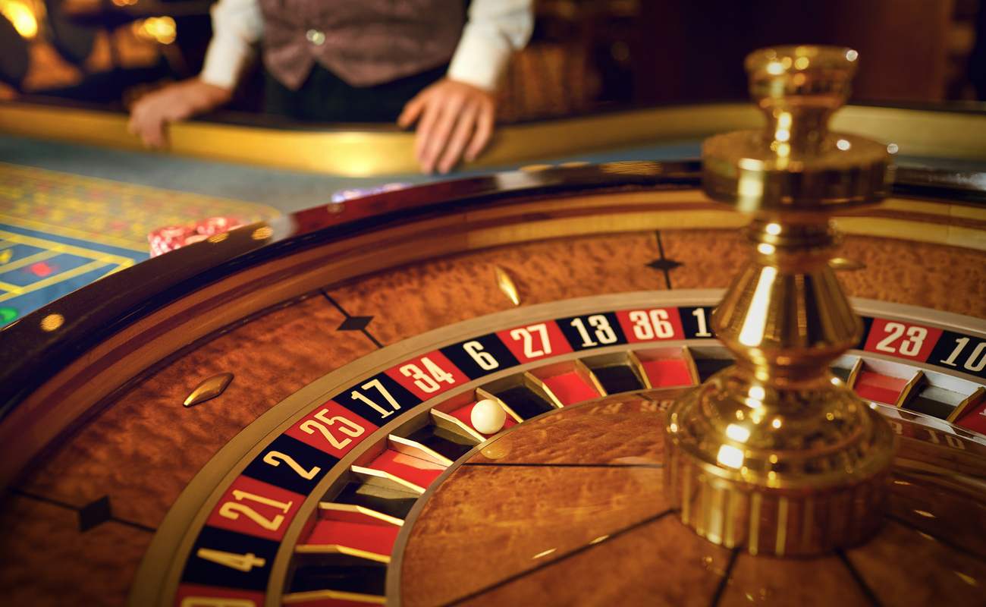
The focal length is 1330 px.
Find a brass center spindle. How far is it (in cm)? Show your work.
Location: (787, 331)
Edges: (771, 551), (802, 46)
Apparent size = sqrt((802 - 771)**2 + (551 - 46)**2) = 506 px
True size ~ 24.0 cm
Distance = focal length * true size / apparent size = 1330 * 24.0 / 506 = 63.1 cm
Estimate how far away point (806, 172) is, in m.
0.596
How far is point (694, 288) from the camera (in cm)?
91.7
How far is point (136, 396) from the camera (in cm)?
74.2
